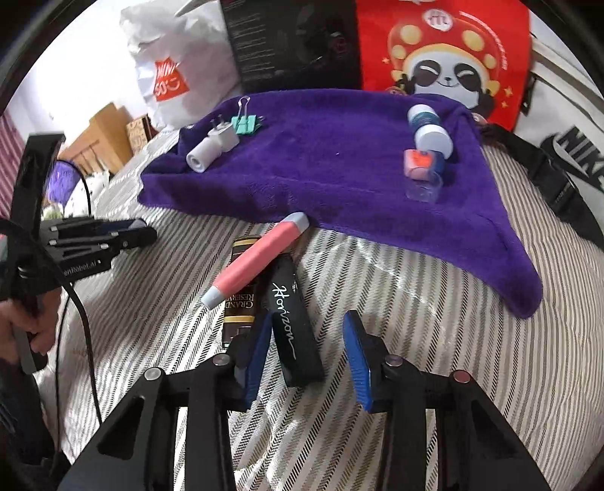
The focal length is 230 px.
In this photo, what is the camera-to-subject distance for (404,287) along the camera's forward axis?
0.433 ft

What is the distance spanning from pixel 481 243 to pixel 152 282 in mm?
241

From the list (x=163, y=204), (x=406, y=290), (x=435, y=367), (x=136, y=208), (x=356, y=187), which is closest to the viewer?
(x=435, y=367)

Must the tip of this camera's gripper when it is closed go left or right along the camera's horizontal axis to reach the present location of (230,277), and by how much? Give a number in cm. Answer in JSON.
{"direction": "left", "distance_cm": 4.3}

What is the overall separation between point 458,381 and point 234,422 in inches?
4.44

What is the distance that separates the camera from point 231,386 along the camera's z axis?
0.211 ft

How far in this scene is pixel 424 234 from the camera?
0.420ft

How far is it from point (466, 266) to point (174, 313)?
20.4 cm

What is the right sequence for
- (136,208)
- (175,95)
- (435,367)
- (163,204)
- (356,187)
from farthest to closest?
(175,95) → (136,208) → (163,204) → (356,187) → (435,367)

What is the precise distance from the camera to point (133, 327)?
0.464 feet

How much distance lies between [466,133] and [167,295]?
309 millimetres

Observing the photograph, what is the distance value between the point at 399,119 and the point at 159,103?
1.348 ft

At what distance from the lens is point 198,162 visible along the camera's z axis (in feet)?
0.744

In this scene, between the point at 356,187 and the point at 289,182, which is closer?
the point at 289,182

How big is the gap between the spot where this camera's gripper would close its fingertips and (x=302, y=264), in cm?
3.9

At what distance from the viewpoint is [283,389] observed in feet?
0.361

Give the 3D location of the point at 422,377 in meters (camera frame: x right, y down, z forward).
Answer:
(0.039, 0.041, 0.064)

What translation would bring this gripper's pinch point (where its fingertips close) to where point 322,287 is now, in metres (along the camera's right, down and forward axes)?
(0.009, -0.017, 0.012)

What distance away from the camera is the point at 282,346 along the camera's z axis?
11.3cm

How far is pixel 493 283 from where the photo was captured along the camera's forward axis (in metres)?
0.115

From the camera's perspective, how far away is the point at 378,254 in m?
0.147

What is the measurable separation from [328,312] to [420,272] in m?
0.064

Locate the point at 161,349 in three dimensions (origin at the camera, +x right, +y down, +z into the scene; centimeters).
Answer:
(-10.2, 6.5, 13.0)

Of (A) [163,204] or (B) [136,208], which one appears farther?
(B) [136,208]

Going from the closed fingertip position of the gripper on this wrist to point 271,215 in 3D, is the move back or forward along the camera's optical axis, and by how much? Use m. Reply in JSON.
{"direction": "forward", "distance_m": 0.039}

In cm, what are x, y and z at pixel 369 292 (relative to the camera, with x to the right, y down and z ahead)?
(3.7, 2.1, 13.4)

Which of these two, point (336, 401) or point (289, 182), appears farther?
point (289, 182)
